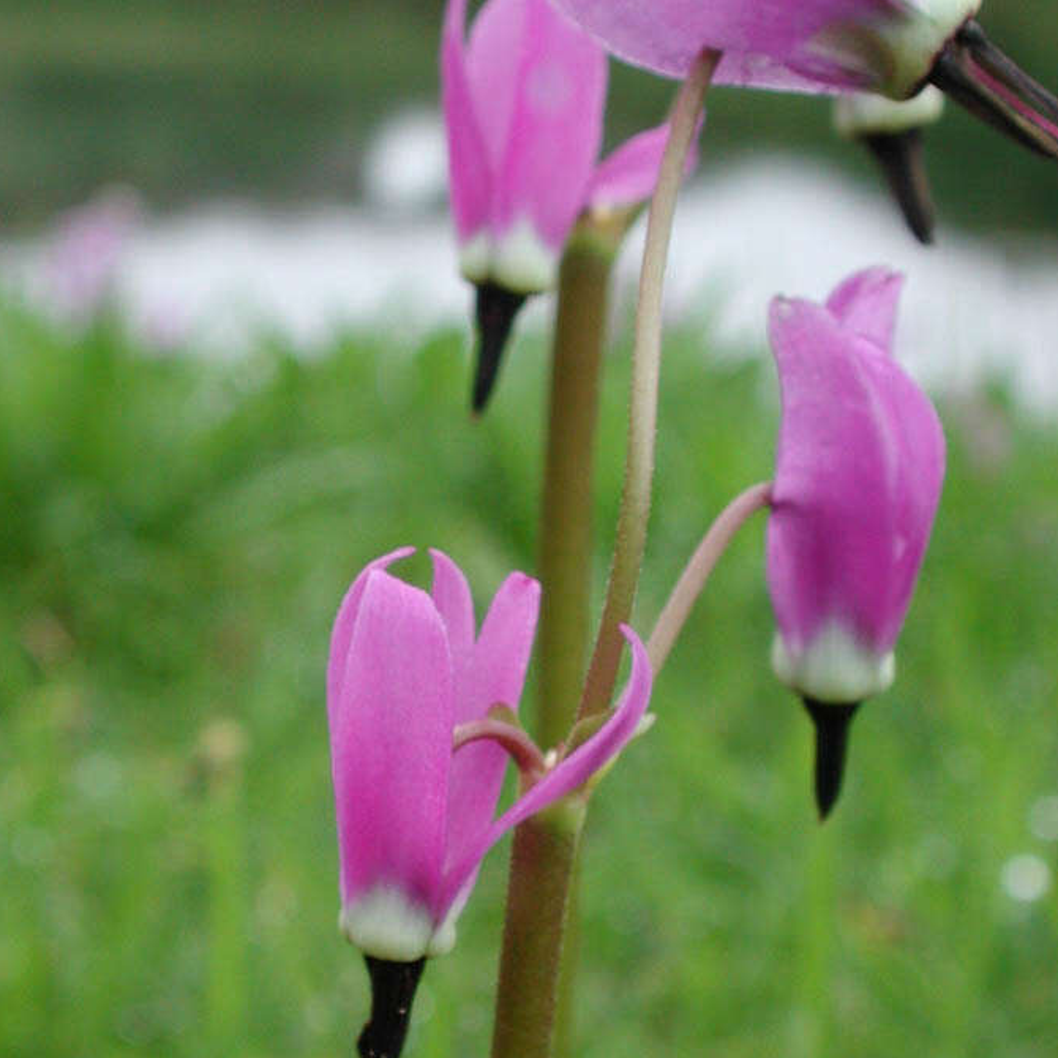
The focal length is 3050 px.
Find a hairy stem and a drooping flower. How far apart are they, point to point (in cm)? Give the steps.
Hairy stem: at (643, 390), depth ≈ 14.6 cm
Drooping flower: at (844, 502), depth ≈ 15.9 cm
Difference in the image plane ≈ 1.2 cm
Depth difference = 15.9 - 14.6 = 1.3 cm
Straight-line distance = √(difference in the image plane² + depth difference²) = √(1.2² + 1.3²) = 1.8 cm
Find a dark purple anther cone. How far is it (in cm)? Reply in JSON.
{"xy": [387, 1014], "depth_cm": 15.2}
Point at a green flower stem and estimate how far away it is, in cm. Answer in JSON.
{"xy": [564, 668], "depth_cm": 18.6}
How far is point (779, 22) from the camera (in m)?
0.148
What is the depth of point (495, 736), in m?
0.148
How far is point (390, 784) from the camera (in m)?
0.147
